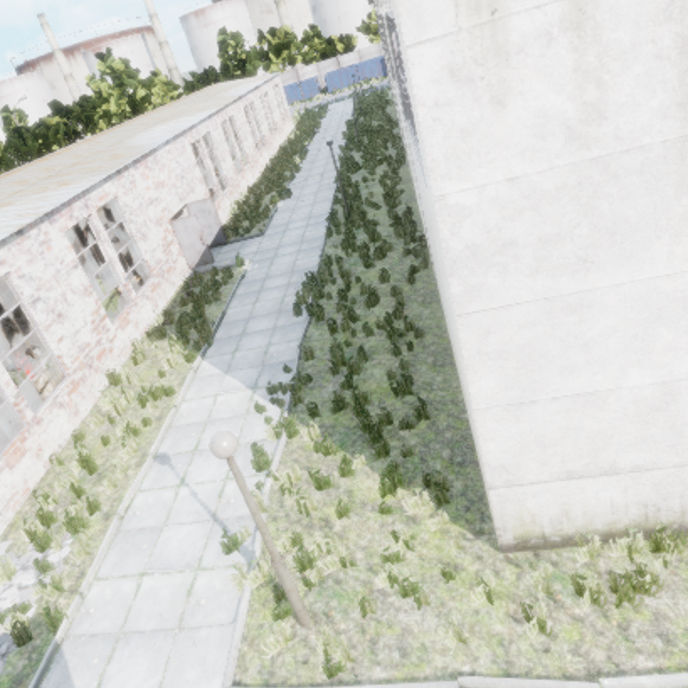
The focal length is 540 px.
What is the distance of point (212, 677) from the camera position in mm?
7339

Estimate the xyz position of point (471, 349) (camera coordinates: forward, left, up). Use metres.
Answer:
(6.23, -1.42, -0.04)

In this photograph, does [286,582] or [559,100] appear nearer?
[559,100]

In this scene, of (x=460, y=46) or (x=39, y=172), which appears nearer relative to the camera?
(x=460, y=46)

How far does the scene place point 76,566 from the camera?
9.68m

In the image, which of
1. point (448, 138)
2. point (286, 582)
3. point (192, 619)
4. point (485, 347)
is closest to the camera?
point (448, 138)

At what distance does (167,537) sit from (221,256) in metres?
15.1

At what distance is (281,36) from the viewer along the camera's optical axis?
2868 inches

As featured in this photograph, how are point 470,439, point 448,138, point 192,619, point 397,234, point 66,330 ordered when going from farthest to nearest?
point 397,234 > point 66,330 > point 470,439 > point 192,619 > point 448,138

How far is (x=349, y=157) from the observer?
32236 millimetres

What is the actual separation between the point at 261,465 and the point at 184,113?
2607cm

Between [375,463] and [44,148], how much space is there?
40.3 metres

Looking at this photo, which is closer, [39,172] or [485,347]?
[485,347]

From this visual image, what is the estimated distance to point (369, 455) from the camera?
10.3m

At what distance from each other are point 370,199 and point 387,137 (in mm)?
12399

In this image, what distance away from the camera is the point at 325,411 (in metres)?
11.8

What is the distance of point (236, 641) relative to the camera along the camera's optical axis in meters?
7.62

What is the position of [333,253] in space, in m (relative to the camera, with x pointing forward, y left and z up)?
(19.62, 0.43, 3.38)

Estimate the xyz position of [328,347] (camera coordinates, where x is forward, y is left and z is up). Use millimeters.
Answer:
(13659, 429, -46)

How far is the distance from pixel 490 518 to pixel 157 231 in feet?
53.4

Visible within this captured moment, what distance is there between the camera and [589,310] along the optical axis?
591 cm

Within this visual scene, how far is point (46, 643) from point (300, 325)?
9414 mm

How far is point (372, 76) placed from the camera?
218ft
